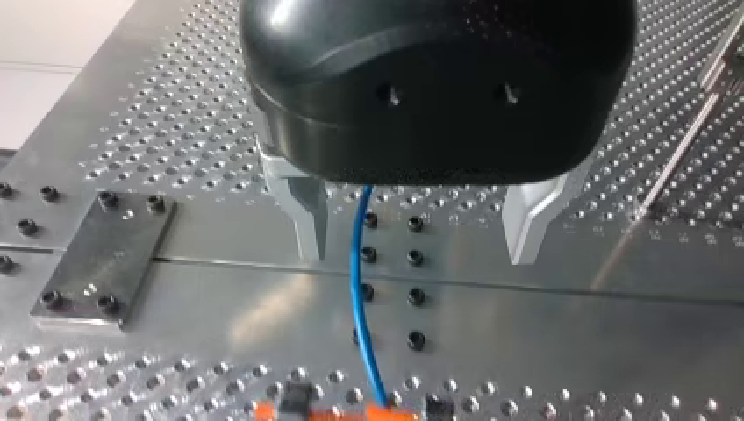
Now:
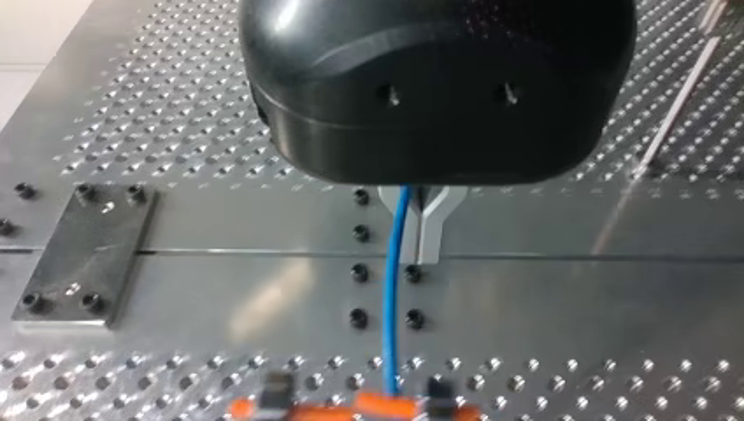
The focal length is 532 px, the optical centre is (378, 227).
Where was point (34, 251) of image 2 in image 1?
[55, 252]
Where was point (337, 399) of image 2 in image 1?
[337, 410]
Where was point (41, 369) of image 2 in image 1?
[55, 363]
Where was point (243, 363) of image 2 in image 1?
[247, 371]
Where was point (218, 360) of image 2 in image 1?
[224, 366]
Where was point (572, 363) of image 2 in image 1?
[565, 393]
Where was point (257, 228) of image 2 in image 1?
[269, 243]
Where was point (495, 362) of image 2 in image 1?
[491, 386]
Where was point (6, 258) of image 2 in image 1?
[27, 256]
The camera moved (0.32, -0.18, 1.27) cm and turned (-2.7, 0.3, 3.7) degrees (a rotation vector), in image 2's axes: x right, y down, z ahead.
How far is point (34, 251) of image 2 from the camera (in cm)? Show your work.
Match in image 1: (55, 252)
Lens distortion: small
With the camera's turn undone = (55, 252) rotated by (2.7, -0.3, -3.7) degrees = (53, 248)
Shift in x = 53 - 34 = 19 px
Pixels from centre = 53 - 378 = -325 px
Depth = (focal length · move right - pixels from centre · move ahead) / shift = (532 · 0.32 - (-325) · 1.27) / 19 = (170.24 - (-412.75)) / 19 = 582.99 / 19 = 30.7 cm
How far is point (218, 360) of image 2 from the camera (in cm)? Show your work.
Match in image 1: (224, 366)
Lens distortion: small
With the camera's turn undone = (224, 366) rotated by (2.7, -0.3, -3.7) degrees = (231, 349)
Shift in x = 231 - 218 = 13 px
Pixels from centre = 231 - 378 = -147 px
Depth = (focal length · move right - pixels from centre · move ahead) / shift = (532 · 0.32 - (-147) · 1.27) / 13 = (170.24 - (-186.69)) / 13 = 356.93 / 13 = 27.5 cm
